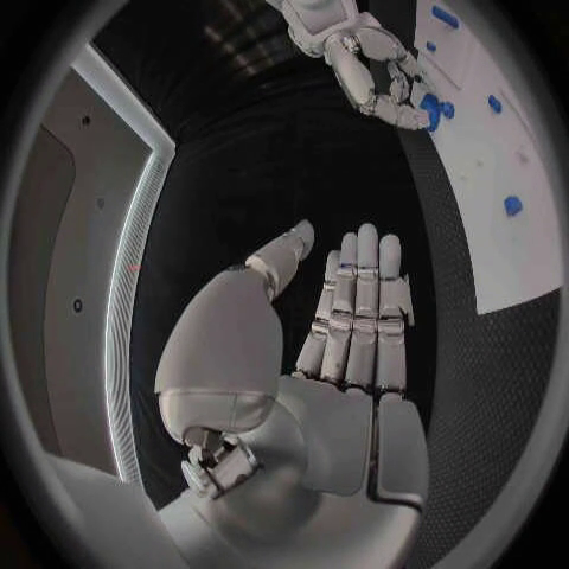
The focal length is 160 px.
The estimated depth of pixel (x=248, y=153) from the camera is 34.8 inches.
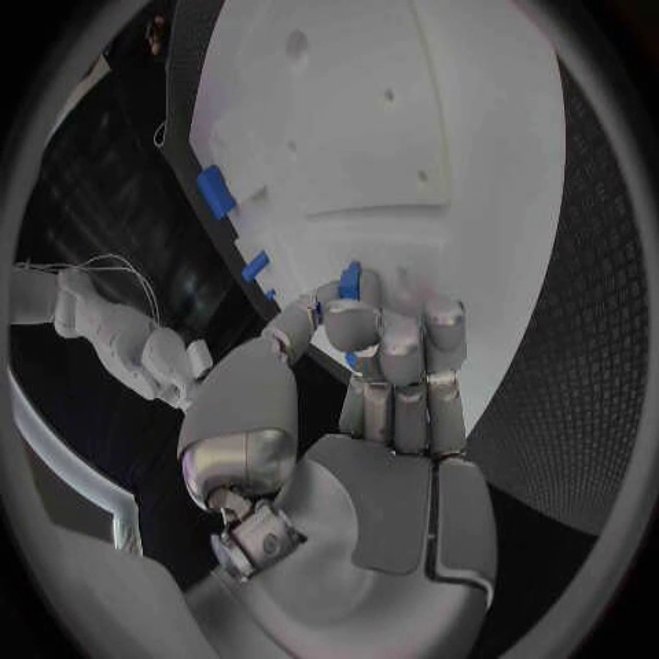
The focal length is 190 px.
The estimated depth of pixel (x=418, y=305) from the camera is 4.4 inches.
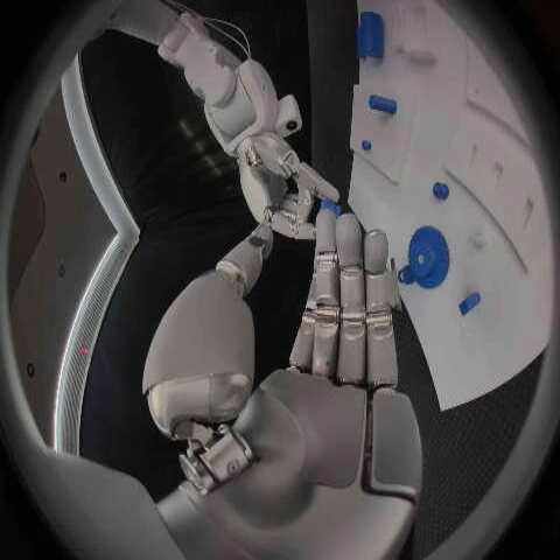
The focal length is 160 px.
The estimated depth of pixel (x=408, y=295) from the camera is 7.7 inches.
